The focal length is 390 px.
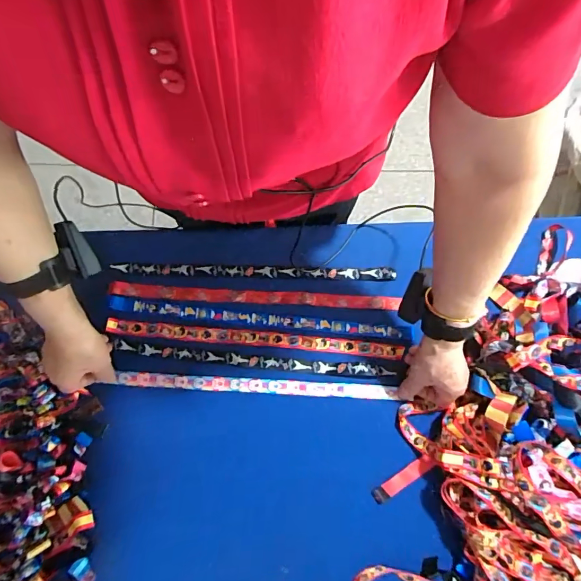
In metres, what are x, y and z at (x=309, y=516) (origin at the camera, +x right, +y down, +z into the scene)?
(0.031, 0.368, 0.635)

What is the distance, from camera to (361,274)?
618 mm

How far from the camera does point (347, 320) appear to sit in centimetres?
60.1

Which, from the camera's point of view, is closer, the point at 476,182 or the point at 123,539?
the point at 476,182

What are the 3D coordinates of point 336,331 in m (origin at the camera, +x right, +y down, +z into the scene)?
(0.070, 0.062, 0.598)

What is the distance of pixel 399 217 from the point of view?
61.8cm

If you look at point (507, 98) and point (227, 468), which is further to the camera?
point (227, 468)

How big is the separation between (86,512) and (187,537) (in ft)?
0.507

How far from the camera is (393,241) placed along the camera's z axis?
633 mm

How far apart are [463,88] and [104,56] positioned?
21.0 cm

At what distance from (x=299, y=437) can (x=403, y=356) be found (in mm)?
257

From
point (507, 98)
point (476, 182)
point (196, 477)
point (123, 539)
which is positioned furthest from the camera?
point (196, 477)

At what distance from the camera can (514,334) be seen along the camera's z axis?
0.568 metres

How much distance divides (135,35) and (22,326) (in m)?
0.562

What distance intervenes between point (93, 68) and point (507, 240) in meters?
0.338

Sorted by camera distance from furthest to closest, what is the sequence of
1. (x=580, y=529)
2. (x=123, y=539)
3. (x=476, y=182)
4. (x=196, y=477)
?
(x=196, y=477), (x=123, y=539), (x=580, y=529), (x=476, y=182)

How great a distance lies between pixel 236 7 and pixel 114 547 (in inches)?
25.03

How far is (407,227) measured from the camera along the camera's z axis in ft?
2.076

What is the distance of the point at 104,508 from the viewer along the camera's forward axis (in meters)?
0.540

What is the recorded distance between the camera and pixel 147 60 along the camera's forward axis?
183mm

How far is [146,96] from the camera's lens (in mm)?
195

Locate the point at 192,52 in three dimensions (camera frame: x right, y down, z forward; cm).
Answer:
(-4.3, -10.4, 17.1)

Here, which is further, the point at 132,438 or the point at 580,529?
the point at 132,438
